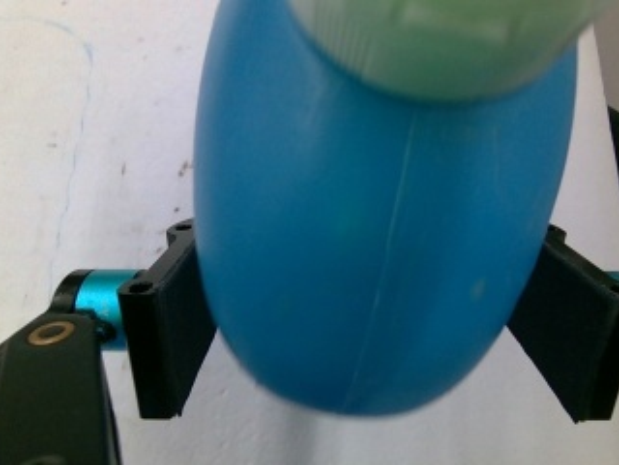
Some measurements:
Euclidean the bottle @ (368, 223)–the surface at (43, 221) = 20.2 centimeters
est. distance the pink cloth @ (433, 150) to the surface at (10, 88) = not in view
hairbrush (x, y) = not found
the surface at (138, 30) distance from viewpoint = 24.2 centimeters
